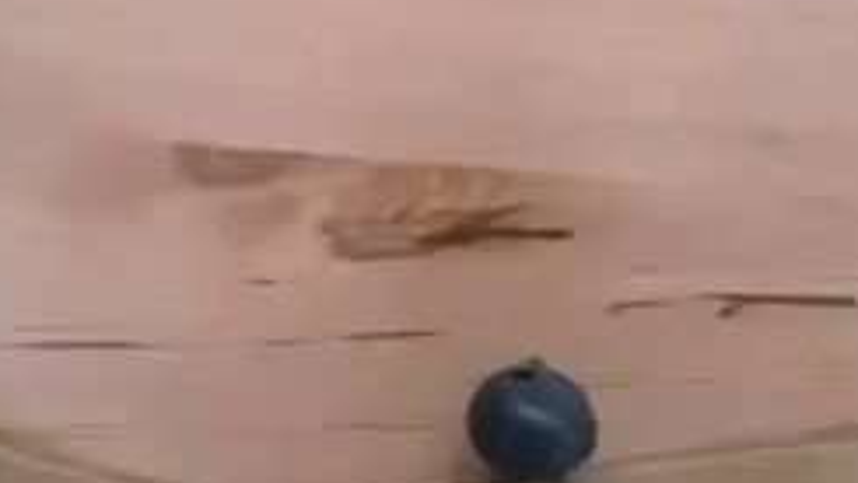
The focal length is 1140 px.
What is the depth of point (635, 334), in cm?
14.4
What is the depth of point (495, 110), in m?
0.14
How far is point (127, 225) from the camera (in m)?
0.15
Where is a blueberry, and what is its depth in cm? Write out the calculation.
Location: (527, 425)
Opposite edges: (503, 368), (559, 481)
Apparent span = sqrt((559 - 503)^2 + (481 - 368)^2) = 126 px
Actual span ≈ 1.5 cm
Distance from the camera = focal length * actual span / apparent span = 1140 * 1.5 / 126 = 13.6 cm
